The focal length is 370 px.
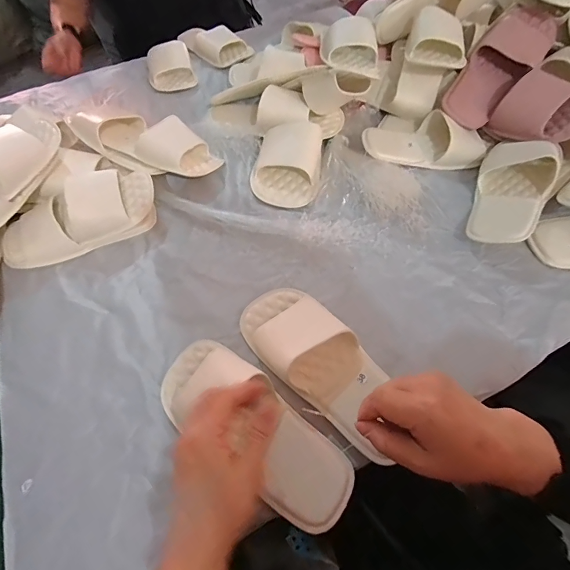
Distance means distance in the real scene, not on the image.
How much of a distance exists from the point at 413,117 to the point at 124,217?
0.51m

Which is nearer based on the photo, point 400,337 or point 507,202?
point 400,337

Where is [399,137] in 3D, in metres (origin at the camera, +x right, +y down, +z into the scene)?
(0.190, -0.245, 0.613)

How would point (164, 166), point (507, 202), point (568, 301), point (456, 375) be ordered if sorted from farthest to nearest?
point (164, 166) > point (507, 202) > point (568, 301) > point (456, 375)

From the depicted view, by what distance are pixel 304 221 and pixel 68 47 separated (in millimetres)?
773

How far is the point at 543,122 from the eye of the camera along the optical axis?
55.1 cm

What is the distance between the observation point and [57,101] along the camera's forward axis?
0.79 metres

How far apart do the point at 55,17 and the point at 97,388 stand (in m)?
1.05

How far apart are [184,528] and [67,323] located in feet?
1.08

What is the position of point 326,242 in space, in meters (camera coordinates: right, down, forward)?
(0.057, -0.059, 0.516)

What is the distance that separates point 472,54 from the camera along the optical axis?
0.62 meters

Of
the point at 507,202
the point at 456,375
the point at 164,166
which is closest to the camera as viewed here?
the point at 456,375

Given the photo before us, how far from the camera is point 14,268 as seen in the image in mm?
535

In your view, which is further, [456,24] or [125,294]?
[456,24]

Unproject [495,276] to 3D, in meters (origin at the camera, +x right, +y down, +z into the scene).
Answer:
(0.274, -0.011, 0.490)

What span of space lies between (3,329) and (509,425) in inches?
22.62

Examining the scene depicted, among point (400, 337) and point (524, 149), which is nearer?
point (400, 337)

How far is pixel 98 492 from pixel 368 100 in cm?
70.9

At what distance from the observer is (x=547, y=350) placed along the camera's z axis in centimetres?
44.3

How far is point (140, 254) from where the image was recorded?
1.788ft

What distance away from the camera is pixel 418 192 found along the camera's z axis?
0.55 m

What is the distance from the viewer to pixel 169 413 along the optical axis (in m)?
0.41

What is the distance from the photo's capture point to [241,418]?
0.30 metres
